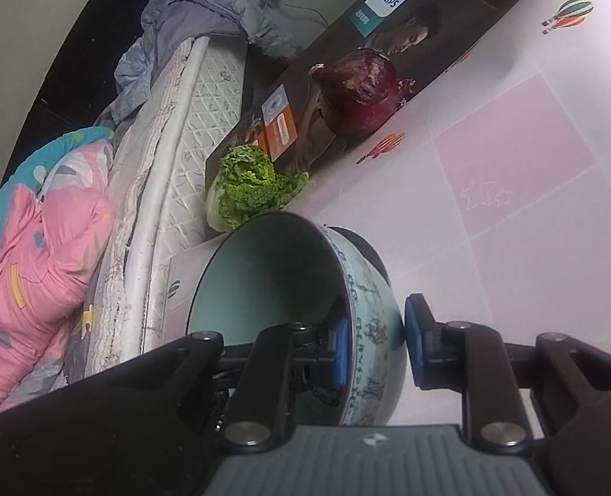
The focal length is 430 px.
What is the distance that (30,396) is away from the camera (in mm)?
799

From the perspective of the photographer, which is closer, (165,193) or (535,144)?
(535,144)

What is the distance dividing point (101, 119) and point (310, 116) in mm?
1201

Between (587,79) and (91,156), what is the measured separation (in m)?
1.193

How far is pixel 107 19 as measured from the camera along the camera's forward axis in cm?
146.1

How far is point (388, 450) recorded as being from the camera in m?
0.055

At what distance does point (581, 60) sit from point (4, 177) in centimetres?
269.5

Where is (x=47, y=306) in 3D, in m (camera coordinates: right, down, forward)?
(-0.533, 0.130, 0.777)

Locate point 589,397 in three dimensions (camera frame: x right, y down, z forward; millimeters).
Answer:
(45, 26, 57)

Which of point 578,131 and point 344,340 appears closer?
point 344,340

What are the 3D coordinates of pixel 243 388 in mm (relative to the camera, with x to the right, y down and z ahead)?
(-11, 25, 74)

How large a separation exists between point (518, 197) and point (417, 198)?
8.4 centimetres

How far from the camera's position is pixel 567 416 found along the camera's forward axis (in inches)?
2.35

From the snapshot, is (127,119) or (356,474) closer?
(356,474)

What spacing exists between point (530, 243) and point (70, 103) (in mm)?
2051

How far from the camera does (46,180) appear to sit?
3.577ft

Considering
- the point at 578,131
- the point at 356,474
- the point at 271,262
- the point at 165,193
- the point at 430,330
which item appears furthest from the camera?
the point at 165,193

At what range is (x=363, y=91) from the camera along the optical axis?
414 mm

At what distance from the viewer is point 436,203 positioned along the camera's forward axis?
30.5 cm

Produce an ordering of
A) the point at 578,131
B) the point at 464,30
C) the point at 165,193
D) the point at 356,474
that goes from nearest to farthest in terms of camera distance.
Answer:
1. the point at 356,474
2. the point at 578,131
3. the point at 464,30
4. the point at 165,193

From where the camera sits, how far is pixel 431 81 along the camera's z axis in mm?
435

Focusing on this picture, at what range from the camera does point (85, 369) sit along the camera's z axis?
685 mm

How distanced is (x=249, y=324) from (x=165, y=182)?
738mm
